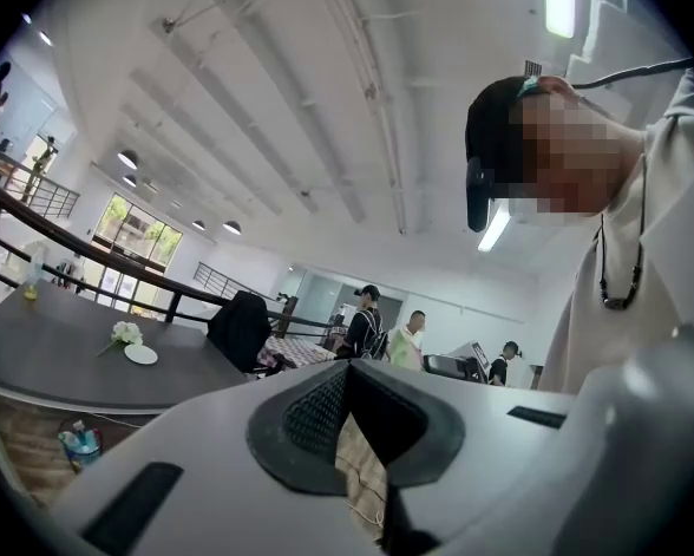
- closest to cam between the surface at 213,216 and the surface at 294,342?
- The surface at 294,342
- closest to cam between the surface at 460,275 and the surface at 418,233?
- The surface at 460,275
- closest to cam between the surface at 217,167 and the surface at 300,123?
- The surface at 300,123
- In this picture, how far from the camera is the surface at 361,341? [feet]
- Roughly 6.7ft
